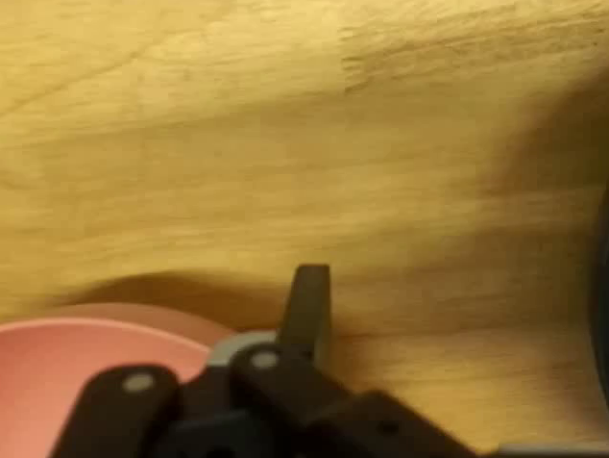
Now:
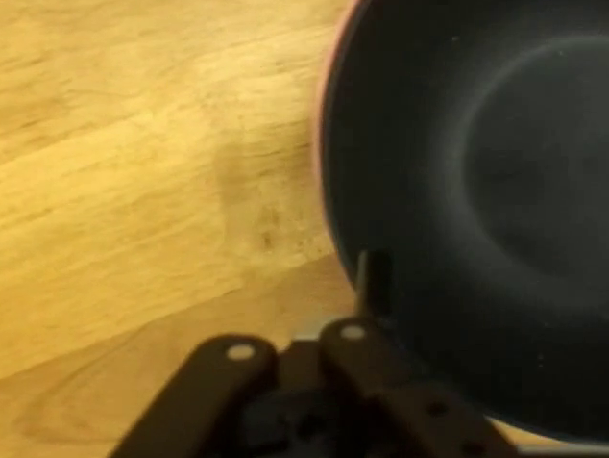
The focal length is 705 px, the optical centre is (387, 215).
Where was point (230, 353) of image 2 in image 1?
on the gripper
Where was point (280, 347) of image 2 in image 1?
on the gripper
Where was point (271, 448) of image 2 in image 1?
on the gripper
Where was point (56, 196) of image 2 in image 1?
out of view
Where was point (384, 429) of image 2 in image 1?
on the gripper
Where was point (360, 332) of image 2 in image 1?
on the gripper
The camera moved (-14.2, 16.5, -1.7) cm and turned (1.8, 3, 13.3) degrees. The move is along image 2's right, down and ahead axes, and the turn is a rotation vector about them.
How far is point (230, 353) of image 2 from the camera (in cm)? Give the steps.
Same point in image 1: it moves with the camera, so can't triangulate
Depth ≈ 11.3 cm
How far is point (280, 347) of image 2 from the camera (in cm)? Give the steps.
Same point in image 1: it moves with the camera, so can't triangulate
Depth ≈ 28.8 cm
